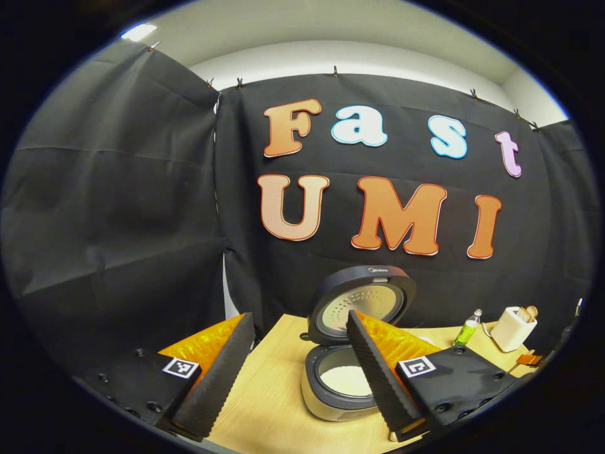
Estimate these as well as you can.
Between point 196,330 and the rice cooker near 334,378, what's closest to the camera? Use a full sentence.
Measured from the camera, the closer of point 196,330 and the rice cooker near 334,378 is the rice cooker near 334,378.
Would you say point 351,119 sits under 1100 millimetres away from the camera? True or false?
true
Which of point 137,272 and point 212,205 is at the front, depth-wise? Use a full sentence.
Point 137,272 and point 212,205 differ in depth, and the closer of them is point 137,272.
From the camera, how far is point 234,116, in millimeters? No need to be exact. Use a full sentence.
From the look of it, point 234,116 is 912 millimetres from the camera.
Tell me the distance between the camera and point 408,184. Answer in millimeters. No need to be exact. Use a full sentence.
From the viewpoint of this photo, point 408,184 is 707 millimetres away.
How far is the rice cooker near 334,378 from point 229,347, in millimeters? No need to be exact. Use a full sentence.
distance from the rice cooker near 334,378 to point 229,347 is roughly 478 millimetres
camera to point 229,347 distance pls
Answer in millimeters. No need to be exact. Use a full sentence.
From where the picture was taken, point 229,347 is about 92 millimetres away.
